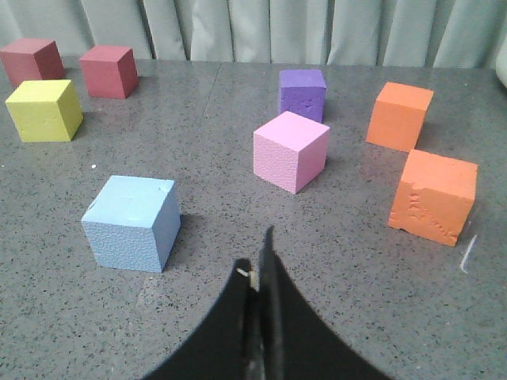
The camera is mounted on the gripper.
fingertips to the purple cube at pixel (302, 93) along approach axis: 0.429 metres
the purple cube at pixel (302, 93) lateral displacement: right: 0.062 metres
